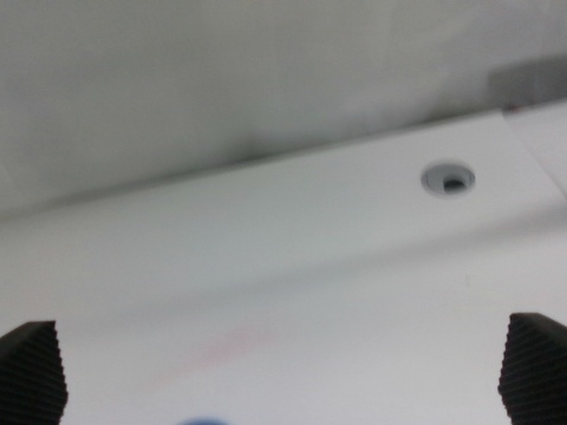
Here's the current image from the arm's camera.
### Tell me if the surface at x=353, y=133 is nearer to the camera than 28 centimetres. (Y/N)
N.

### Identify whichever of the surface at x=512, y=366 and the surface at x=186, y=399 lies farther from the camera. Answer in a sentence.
Of the surface at x=512, y=366 and the surface at x=186, y=399, the one farther from the camera is the surface at x=186, y=399.

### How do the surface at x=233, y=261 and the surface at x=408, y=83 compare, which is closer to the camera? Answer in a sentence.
Of the surface at x=408, y=83 and the surface at x=233, y=261, the one nearer the lens is the surface at x=233, y=261.

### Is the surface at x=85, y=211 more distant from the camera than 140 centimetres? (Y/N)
N.

